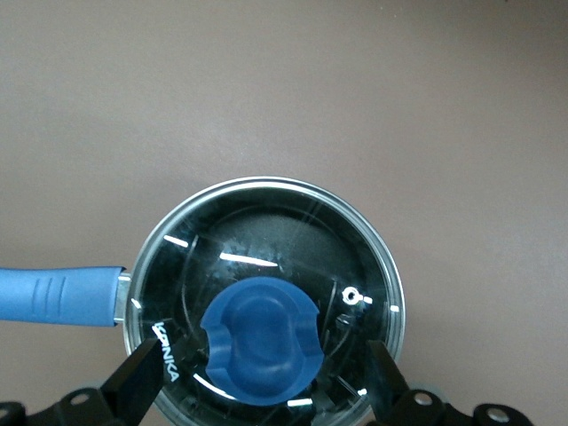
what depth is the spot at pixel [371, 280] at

23.5 centimetres

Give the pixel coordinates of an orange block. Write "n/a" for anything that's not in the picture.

n/a

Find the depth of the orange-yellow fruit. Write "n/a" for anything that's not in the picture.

n/a

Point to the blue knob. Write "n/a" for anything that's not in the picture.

[263, 343]

